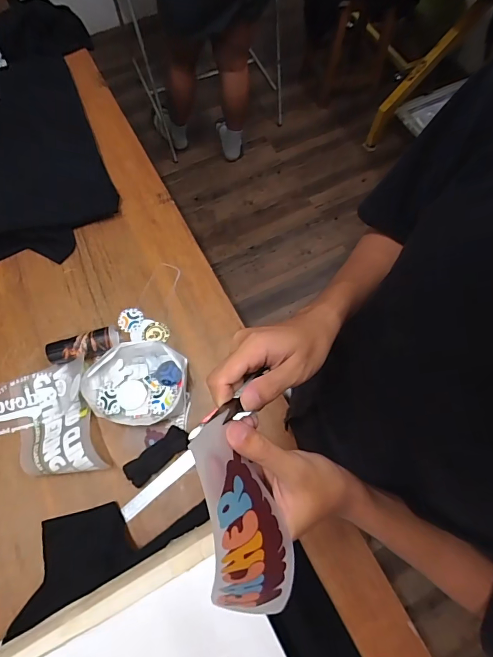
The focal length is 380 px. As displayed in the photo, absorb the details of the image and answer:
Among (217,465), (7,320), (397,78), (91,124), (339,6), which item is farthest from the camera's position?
(397,78)

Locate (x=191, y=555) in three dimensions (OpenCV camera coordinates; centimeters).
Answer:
(-7.8, 32.1, 53.6)

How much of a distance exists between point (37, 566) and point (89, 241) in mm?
664

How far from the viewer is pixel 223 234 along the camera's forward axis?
182.7 centimetres

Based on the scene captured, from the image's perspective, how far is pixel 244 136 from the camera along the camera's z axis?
2032 millimetres

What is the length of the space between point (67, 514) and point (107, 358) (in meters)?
0.296

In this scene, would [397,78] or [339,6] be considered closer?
[339,6]

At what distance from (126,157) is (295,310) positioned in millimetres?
938

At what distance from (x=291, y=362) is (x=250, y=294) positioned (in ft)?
4.731

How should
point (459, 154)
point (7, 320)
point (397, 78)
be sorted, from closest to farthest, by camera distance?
point (459, 154) → point (7, 320) → point (397, 78)

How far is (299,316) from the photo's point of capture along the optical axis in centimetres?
34.8

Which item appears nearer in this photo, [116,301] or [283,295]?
[116,301]

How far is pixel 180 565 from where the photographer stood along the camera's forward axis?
53.0 centimetres

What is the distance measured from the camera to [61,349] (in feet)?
2.552

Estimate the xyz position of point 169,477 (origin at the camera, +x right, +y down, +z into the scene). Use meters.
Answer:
(-0.146, 0.285, 0.726)

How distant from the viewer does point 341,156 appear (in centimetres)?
199.4

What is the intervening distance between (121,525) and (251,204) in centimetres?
156.2

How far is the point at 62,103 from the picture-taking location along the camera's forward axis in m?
1.060

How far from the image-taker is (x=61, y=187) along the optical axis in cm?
91.6

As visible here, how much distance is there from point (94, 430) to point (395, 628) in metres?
0.642

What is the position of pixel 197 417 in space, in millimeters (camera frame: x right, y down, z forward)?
(-99, 181, 773)

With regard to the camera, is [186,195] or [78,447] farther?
[186,195]

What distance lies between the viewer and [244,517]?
243 millimetres
